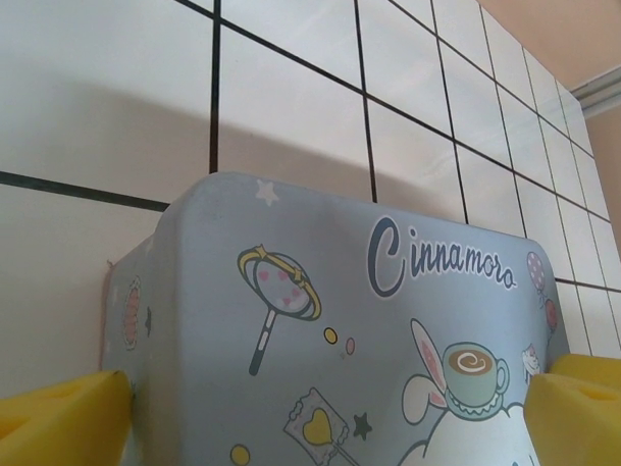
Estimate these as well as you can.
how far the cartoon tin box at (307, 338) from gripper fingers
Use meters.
0.018
